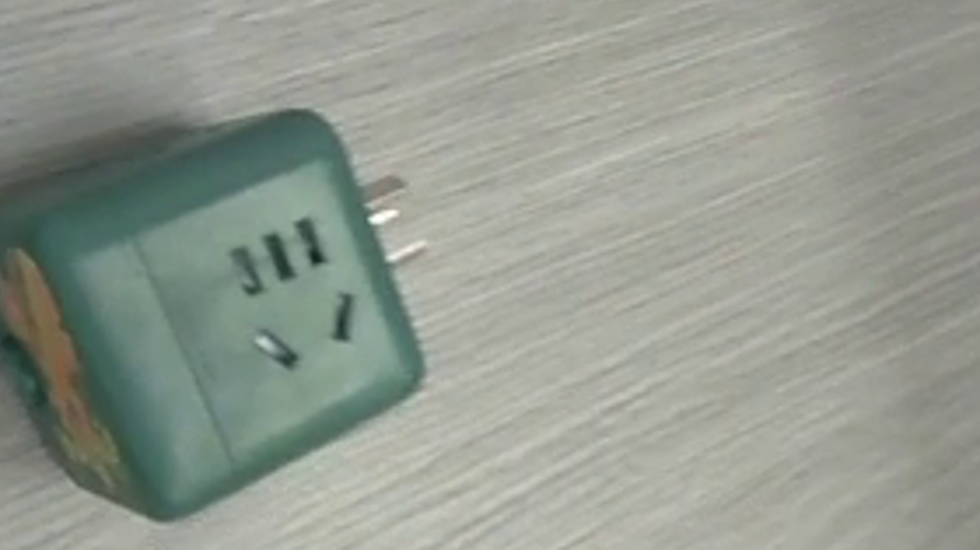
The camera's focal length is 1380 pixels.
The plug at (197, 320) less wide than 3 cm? No
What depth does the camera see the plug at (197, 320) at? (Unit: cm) Approximately 22.6 cm.
